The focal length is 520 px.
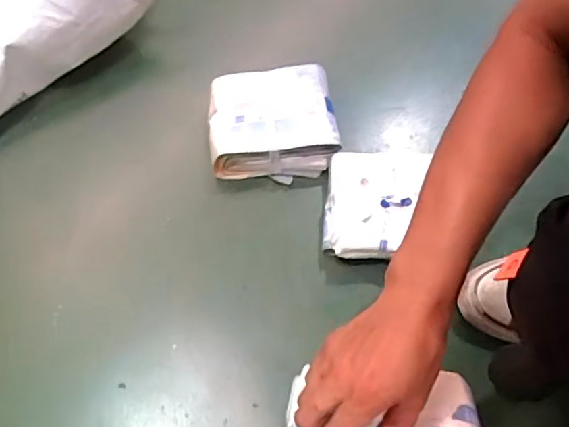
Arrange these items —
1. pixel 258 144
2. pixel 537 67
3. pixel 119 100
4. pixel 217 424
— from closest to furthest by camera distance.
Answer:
pixel 537 67
pixel 217 424
pixel 258 144
pixel 119 100

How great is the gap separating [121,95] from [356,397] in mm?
621

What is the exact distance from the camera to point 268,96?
71.6cm

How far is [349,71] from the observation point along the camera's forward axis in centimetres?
147.8

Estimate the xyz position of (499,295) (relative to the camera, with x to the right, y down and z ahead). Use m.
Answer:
(0.246, 0.094, 0.623)

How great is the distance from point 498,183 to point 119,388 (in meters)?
0.47

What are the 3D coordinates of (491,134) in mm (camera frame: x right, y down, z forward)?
(155, -59, 404)

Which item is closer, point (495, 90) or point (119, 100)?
point (495, 90)

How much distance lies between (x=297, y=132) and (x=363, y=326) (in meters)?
0.35

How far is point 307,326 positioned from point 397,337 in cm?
25.8

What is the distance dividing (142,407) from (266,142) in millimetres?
363

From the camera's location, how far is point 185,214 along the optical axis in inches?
27.39

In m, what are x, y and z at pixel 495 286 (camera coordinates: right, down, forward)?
(0.242, 0.084, 0.622)

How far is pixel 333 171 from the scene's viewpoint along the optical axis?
69.1 cm

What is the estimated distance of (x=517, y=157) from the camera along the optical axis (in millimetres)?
408

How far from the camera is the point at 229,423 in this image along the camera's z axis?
1.982ft

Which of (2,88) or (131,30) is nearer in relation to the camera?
(2,88)

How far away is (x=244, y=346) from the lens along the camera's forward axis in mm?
633

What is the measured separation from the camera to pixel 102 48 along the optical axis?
78.0 centimetres

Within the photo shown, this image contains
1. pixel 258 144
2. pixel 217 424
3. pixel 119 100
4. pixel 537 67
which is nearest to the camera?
pixel 537 67

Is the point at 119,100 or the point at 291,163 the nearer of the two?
the point at 291,163

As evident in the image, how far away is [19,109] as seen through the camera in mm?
749

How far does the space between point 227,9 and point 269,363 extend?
0.78 metres
